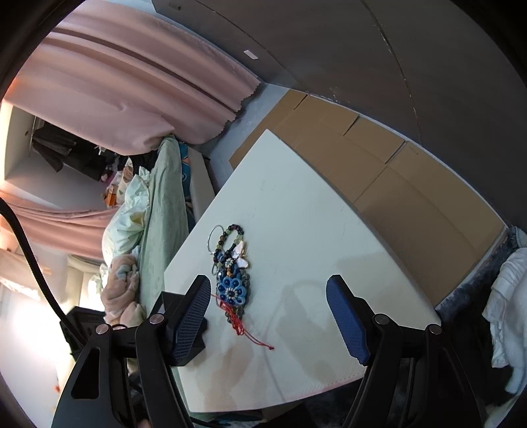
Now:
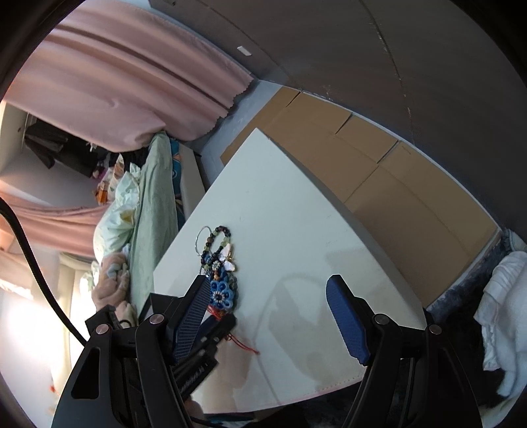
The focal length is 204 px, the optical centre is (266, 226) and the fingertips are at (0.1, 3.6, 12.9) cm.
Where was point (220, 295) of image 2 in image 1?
[233, 292]
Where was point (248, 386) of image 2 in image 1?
[255, 384]
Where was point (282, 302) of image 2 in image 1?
[294, 297]
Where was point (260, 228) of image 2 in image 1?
[273, 225]
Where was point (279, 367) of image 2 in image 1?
[287, 363]
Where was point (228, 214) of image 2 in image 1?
[240, 214]
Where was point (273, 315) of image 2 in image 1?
[284, 312]
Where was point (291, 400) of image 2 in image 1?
[295, 397]
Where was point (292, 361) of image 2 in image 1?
[301, 357]
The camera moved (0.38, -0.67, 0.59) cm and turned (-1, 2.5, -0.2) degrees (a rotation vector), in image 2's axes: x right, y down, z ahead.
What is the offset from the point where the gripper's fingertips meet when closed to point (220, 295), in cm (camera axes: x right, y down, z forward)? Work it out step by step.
In image 1: (233, 292)
Lens distortion: small
Corrected for the turn = (233, 292) rotated by (1, -2.5, 0.2) degrees = (224, 288)
Shift in y = 288 - 295 = -7 px, too small to triangulate
Depth by eye ≈ 24.0 cm
Right of the camera ≈ -5.7 cm
Down from the camera ≈ 8.6 cm
Offset = (right, down, depth) - fingertips = (-5.7, 8.6, 24.0) - (0.1, 3.6, 12.9) = (-5.8, 5.0, 11.1) cm
Between the fingers? no
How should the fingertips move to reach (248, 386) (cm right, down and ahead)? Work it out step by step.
In image 1: (255, 384)
Lens distortion: too large to triangulate
Depth by eye ≈ 18.5 cm
Right of the camera ≈ -2.1 cm
Down from the camera ≈ 18.9 cm
Offset = (right, down, depth) - fingertips = (-2.1, 18.9, 18.5) - (0.1, 3.6, 12.9) = (-2.2, 15.3, 5.6) cm
Between the fingers? no
